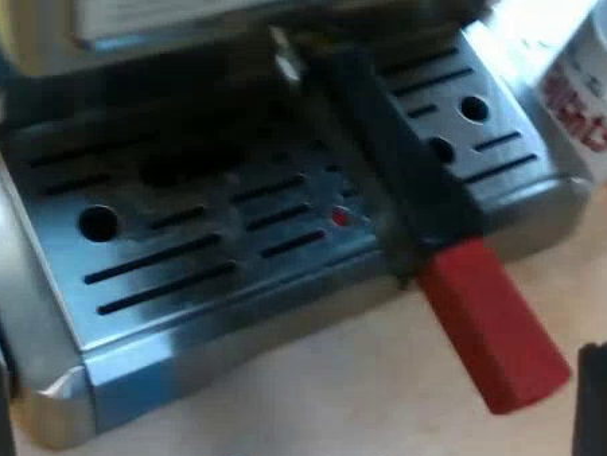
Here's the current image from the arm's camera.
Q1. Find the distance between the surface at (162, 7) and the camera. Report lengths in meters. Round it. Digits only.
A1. 0.19

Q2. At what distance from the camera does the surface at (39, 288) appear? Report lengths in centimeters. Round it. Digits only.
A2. 34

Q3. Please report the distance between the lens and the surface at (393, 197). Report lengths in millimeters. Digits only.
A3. 236

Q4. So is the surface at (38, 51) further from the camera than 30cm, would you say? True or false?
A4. false

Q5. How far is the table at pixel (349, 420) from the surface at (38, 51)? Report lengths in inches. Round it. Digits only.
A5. 11

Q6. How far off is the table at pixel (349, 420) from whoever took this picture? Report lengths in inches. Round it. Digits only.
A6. 16

